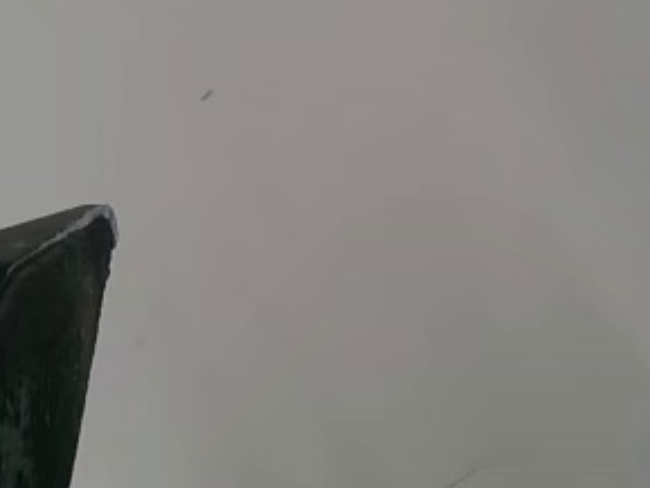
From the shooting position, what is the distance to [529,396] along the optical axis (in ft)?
0.706

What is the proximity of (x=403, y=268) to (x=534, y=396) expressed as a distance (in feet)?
0.150

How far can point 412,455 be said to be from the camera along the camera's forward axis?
21.4cm

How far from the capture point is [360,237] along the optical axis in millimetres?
237

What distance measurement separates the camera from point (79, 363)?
0.304ft

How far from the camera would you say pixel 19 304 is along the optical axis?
0.246 ft

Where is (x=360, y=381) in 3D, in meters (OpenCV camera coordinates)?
(0.009, 0.033, 0.221)

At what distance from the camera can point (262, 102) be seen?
258 mm

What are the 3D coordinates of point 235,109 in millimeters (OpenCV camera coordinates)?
(-26, -40, 258)

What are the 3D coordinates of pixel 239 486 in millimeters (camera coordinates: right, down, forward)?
(-20, 56, 212)

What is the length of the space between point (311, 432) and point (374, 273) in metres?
0.044

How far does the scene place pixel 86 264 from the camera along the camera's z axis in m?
0.095

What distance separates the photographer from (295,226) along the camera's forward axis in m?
0.240

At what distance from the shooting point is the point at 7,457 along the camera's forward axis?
0.072 meters
